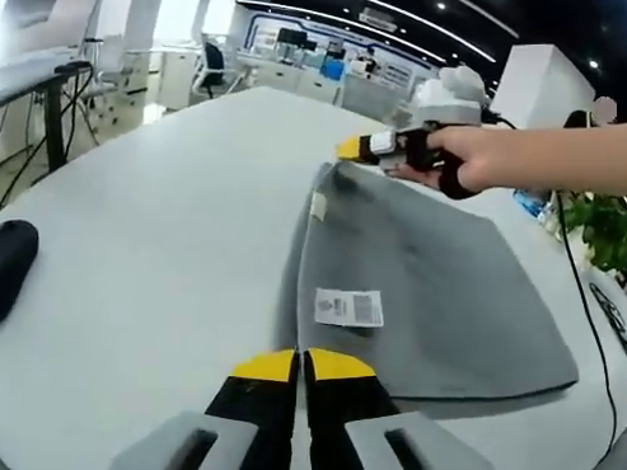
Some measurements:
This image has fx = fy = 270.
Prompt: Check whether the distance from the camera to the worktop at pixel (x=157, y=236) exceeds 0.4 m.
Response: No

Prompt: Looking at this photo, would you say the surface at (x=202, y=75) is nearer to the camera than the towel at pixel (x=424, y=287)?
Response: No

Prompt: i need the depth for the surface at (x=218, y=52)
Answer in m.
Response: 1.93 m

